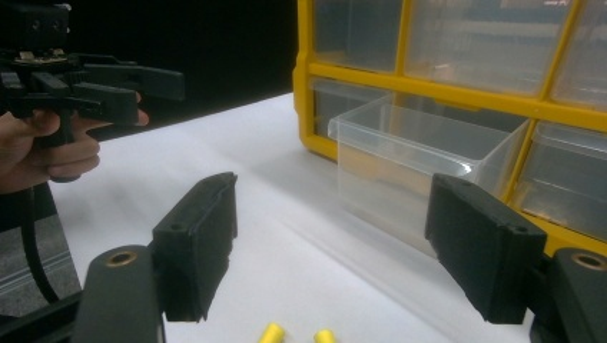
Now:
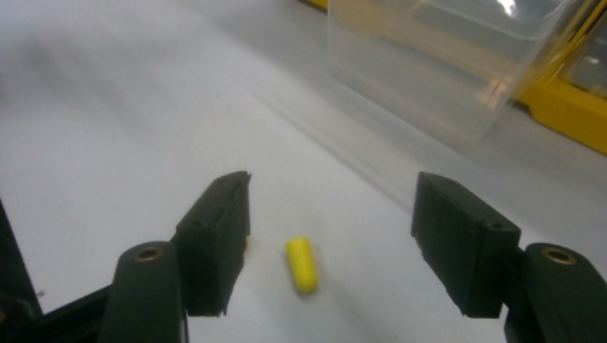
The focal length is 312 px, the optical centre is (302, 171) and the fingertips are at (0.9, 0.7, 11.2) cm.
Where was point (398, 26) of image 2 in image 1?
[388, 173]
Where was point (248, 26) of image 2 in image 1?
[275, 172]
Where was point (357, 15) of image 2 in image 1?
[359, 166]
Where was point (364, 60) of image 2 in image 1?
[366, 196]
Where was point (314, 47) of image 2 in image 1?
[326, 188]
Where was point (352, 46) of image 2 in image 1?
[357, 186]
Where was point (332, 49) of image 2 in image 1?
[342, 188]
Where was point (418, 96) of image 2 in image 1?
[409, 221]
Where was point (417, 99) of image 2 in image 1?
[409, 223]
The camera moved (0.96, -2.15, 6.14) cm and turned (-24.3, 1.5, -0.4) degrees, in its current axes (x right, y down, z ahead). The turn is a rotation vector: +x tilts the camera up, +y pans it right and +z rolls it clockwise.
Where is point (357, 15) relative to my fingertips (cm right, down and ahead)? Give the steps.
Same point in image 1: (359, 166)
Lens distortion: small, but the point shifts too little to triangulate reliably
Depth ≈ 18.6 cm
Right of the camera = (x - centre x) · depth / focal length = (357 - 302) · 18.6 / 312 = 3.3 cm
Down from the camera = (y - centre y) · depth / focal length = (15 - 171) · 18.6 / 312 = -9.3 cm
Offset = (right, down, depth) - fingertips = (3.3, -9.3, 18.6) - (0.9, 0.7, 11.2) = (2.4, -10.0, 7.4) cm
Between the fingers? no
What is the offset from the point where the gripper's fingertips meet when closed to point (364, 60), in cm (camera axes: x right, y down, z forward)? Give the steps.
Same point in image 1: (366, 196)
Lens distortion: small
Without the rotation = (366, 196) rotated by (24.3, -1.5, 0.4) degrees = (361, 60)
Disparity in x = 361 - 364 = -3 px, too small to triangulate
Depth ≈ 19.8 cm
Right of the camera = (x - centre x) · depth / focal length = (364 - 302) · 19.8 / 312 = 3.9 cm
Down from the camera = (y - centre y) · depth / focal length = (60 - 171) · 19.8 / 312 = -7.0 cm
Offset = (right, down, depth) - fingertips = (3.9, -7.0, 19.8) - (0.9, 0.7, 11.2) = (3.0, -7.7, 8.6) cm
Between the fingers? no
